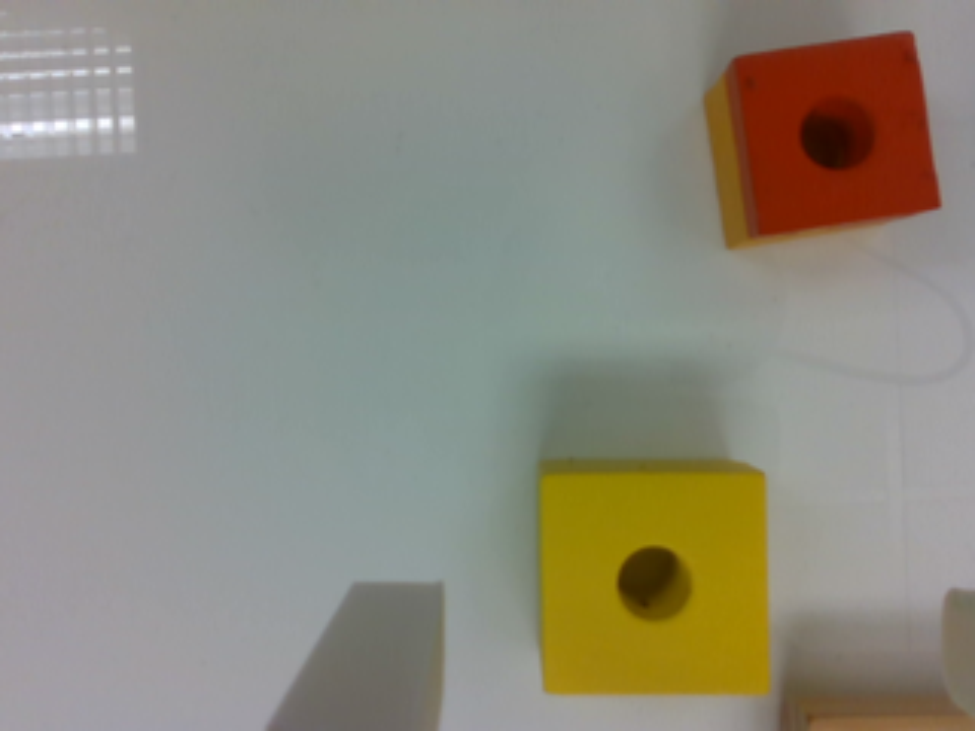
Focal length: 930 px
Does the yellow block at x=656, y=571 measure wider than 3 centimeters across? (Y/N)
Y
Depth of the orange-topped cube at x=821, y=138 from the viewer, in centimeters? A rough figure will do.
Depth: 22 centimeters.
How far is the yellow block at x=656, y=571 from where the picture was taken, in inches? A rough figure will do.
I'd say 9 inches.
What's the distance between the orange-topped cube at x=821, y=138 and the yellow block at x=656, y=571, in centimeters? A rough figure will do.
Around 11 centimeters.
